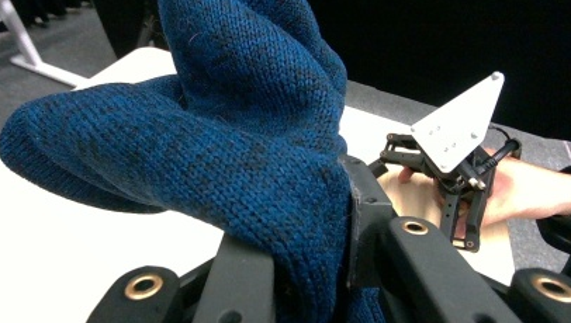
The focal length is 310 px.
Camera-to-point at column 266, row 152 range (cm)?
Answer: 7.4
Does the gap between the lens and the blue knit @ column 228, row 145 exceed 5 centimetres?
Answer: yes
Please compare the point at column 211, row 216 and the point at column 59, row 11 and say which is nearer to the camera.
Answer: point at column 211, row 216
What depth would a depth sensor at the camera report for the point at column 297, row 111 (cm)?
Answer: 9.2
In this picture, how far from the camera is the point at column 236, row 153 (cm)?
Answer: 7.3
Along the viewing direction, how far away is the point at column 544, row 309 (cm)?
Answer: 5.1
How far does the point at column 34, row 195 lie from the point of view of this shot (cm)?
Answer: 32.0
